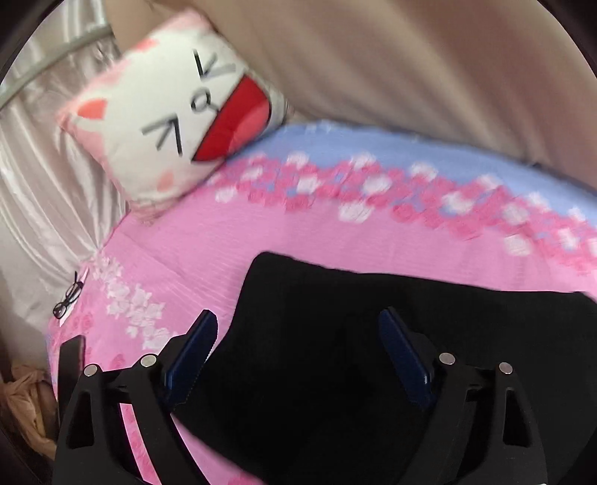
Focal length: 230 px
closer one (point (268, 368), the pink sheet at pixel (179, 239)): Point (268, 368)
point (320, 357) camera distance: 149 mm
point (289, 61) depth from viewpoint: 289 mm
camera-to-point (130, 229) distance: 362 mm
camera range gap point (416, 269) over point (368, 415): 72 mm
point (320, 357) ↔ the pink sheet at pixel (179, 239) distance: 248 mm
